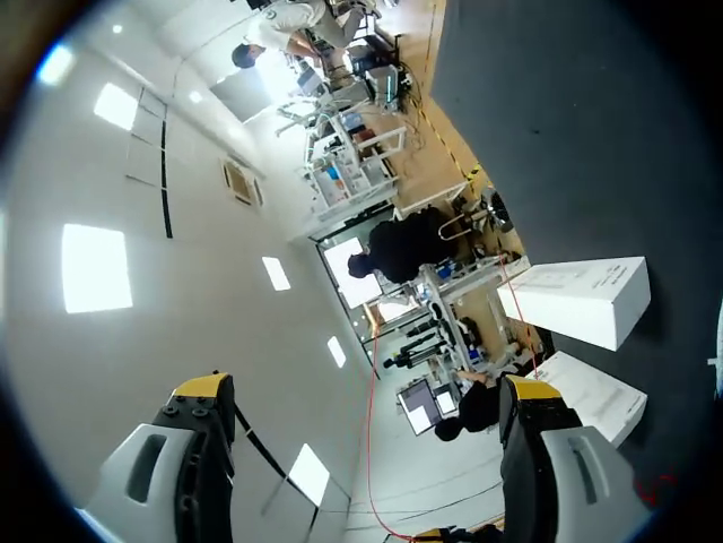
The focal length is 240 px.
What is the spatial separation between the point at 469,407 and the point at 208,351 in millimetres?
2173

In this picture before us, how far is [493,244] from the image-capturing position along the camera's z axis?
6.650ft

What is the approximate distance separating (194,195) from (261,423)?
2610 mm

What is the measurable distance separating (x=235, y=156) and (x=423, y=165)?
132.16 inches

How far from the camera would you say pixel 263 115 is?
464.8 cm

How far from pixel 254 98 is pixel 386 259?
542.9 cm

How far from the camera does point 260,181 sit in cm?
449.3

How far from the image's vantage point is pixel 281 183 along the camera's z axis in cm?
471.7

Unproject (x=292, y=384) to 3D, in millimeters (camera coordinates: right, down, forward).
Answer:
(-954, 1349, 2685)

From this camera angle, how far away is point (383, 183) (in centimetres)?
425.0

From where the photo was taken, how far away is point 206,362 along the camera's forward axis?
1.542 meters

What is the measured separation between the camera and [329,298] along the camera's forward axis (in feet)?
20.199

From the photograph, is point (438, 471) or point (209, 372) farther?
point (438, 471)

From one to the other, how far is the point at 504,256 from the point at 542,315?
6.137 ft

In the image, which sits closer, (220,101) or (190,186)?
(190,186)

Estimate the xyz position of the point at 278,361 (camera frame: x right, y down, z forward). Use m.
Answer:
(-1.104, 1.044, 2.675)

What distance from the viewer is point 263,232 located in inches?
151.64

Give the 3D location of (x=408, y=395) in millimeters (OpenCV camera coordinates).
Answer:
(427, 1244, 2264)

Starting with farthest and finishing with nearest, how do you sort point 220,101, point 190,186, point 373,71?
point 220,101
point 190,186
point 373,71

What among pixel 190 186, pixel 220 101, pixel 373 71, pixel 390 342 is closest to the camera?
pixel 373 71

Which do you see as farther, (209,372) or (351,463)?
(351,463)

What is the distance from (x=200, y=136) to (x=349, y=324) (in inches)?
220.32

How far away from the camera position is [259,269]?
3208mm
